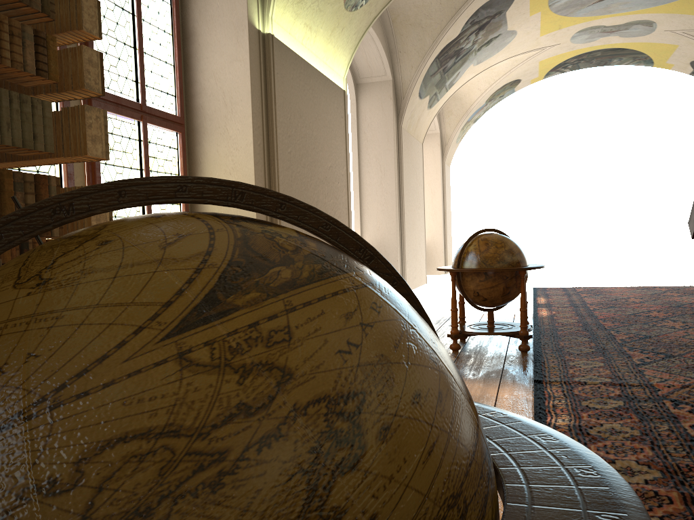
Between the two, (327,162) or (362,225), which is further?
(362,225)

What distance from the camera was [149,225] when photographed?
766 mm

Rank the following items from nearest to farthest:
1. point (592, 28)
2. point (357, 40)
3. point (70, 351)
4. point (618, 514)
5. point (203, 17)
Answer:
1. point (70, 351)
2. point (618, 514)
3. point (203, 17)
4. point (357, 40)
5. point (592, 28)

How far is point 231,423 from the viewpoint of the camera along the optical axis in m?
0.56

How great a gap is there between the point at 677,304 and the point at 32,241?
1034 cm

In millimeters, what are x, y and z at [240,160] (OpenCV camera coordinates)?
(-1283, -1355, 7268)

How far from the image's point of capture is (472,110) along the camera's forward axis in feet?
71.1

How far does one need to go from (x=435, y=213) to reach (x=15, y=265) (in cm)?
2200

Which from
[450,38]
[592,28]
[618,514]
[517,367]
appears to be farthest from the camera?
[592,28]

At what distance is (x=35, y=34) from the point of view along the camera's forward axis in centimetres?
284

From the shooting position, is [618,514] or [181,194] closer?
[618,514]

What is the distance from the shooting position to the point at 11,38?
2707 mm

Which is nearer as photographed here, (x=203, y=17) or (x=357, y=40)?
(x=203, y=17)

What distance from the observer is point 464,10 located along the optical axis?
528 inches

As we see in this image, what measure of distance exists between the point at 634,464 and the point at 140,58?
5976 mm

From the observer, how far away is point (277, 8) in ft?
25.1

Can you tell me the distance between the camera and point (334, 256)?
82 cm

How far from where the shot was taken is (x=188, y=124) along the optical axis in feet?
24.4

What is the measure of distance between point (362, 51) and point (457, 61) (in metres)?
3.48

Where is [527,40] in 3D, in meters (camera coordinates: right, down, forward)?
(5.31, -6.82, 17.66)

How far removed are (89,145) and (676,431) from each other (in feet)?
13.0

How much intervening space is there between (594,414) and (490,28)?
1336 centimetres

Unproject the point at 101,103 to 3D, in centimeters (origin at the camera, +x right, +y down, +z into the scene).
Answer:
(-240, -165, 588)
